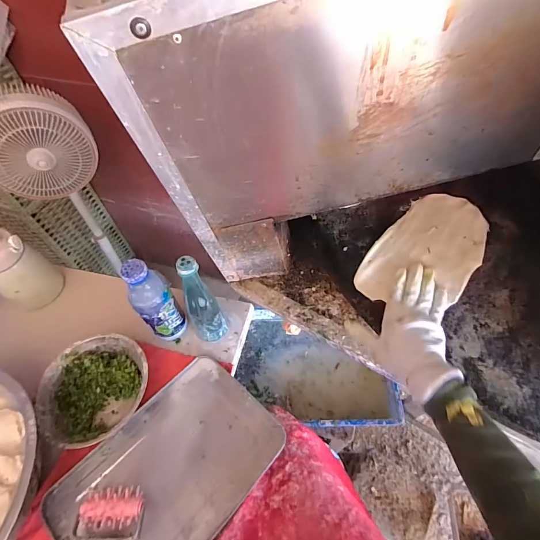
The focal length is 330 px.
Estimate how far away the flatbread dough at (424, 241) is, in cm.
53.4
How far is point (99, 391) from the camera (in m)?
0.574
